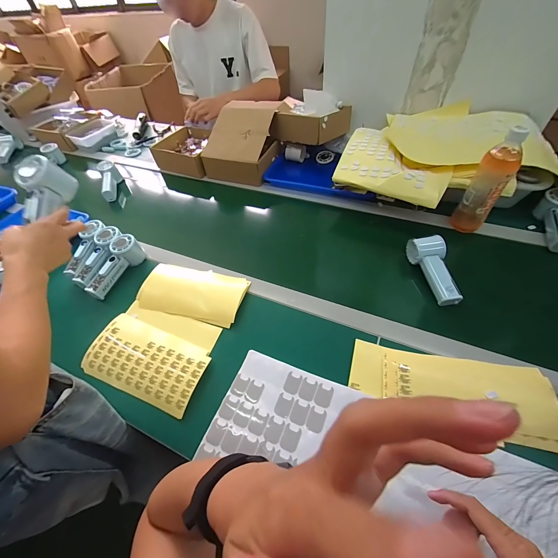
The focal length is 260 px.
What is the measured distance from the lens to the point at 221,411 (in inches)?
16.53

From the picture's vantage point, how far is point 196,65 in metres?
1.106

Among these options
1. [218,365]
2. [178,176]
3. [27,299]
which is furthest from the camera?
[178,176]

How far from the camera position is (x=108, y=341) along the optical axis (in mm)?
501

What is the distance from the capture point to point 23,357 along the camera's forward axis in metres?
0.250

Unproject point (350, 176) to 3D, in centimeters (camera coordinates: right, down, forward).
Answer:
(17.0, -24.3, 63.0)

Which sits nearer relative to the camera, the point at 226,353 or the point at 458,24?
the point at 226,353

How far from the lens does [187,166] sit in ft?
2.752

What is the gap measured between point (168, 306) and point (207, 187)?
1.608 feet

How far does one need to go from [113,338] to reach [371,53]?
1029 mm

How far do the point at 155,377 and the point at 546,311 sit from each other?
2.841ft

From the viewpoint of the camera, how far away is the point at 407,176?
0.588 meters

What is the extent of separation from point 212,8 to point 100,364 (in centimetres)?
124.1

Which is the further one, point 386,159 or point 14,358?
point 386,159

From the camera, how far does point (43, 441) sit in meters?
0.329

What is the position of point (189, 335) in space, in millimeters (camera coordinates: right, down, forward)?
(-175, 110, 516)

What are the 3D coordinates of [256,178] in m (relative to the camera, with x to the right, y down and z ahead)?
(-0.068, -0.300, 0.789)

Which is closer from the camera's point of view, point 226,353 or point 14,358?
point 14,358

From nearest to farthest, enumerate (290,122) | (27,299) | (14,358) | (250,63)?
(14,358) → (27,299) → (290,122) → (250,63)

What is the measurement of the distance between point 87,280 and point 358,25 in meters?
1.024

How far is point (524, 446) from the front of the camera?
14.51 inches

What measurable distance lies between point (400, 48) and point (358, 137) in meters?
0.284

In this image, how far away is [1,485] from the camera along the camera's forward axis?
30.3 cm
